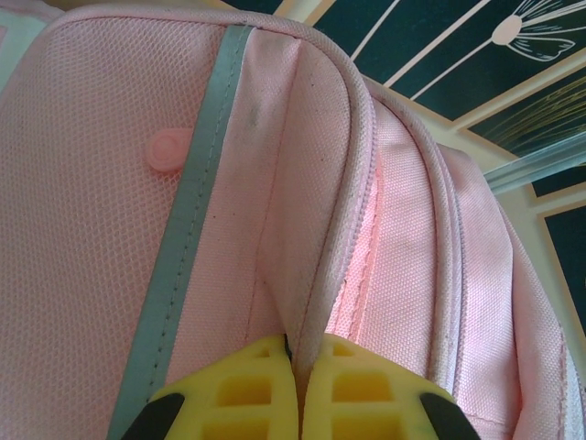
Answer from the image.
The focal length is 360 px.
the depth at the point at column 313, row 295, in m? 0.08 m
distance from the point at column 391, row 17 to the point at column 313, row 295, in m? 0.38 m
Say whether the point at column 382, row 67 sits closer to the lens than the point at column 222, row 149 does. no
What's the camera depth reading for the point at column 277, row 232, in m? 0.10 m
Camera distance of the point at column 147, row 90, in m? 0.12 m
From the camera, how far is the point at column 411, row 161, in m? 0.13 m
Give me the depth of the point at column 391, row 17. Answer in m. 0.37 m
